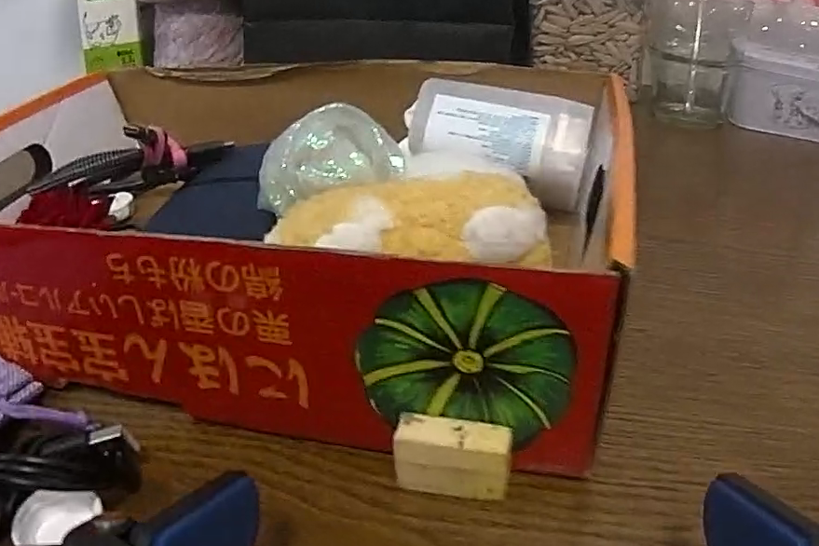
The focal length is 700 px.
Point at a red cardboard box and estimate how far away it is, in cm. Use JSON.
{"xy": [258, 337], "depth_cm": 19.1}
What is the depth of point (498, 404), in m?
0.191
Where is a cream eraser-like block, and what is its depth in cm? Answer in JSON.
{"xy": [444, 455], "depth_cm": 18.9}
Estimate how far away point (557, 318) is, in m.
0.173
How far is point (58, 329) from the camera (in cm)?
20.6
